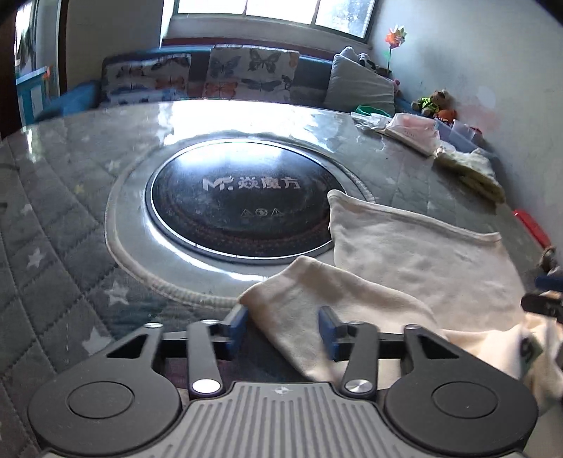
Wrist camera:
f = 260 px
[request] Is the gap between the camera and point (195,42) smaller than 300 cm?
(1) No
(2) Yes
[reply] 2
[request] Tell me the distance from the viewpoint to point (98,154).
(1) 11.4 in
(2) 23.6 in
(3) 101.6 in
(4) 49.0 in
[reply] 1
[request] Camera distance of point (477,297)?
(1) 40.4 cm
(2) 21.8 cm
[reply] 2
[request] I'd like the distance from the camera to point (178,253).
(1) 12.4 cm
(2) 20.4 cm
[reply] 2
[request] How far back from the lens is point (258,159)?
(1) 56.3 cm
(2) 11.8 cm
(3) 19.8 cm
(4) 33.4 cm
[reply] 4
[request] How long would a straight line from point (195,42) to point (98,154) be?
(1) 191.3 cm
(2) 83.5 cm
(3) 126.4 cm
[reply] 1
